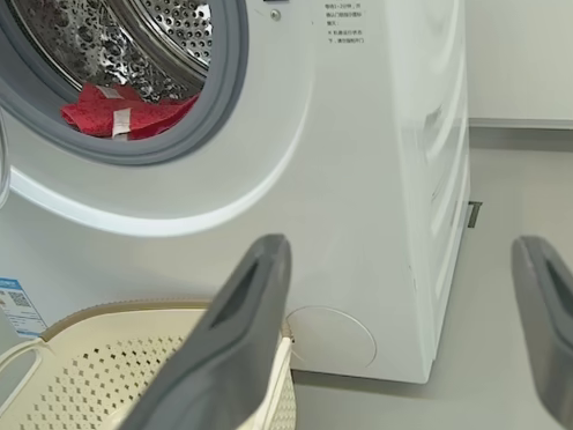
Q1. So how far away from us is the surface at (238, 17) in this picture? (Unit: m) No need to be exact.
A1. 0.48

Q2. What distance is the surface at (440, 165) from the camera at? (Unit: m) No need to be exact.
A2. 0.64

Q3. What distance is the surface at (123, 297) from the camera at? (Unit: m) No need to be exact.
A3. 0.70

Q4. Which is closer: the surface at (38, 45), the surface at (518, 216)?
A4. surface at (38, 45)

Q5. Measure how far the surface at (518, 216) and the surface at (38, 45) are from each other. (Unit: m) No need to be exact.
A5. 0.71

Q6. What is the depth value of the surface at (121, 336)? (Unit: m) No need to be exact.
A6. 0.67

